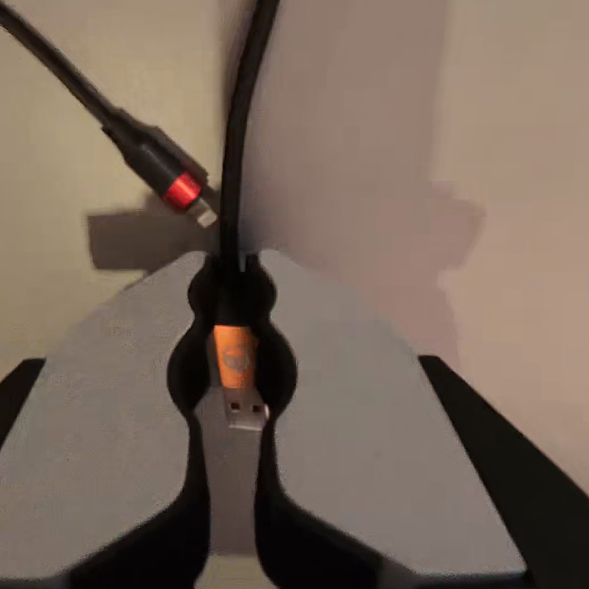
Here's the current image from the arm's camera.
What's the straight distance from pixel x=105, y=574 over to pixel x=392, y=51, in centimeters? ~11.8 cm.
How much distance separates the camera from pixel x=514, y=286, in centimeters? ~16.2 cm.
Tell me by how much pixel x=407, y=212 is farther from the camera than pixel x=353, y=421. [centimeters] ~6.4 cm.
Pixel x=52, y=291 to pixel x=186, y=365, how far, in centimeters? ~6.8 cm.
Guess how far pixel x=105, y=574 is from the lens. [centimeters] ~6.4 cm.
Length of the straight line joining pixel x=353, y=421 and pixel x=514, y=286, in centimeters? ~9.3 cm.
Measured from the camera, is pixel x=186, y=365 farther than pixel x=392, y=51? No.
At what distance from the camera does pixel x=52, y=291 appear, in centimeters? ~14.7 cm.
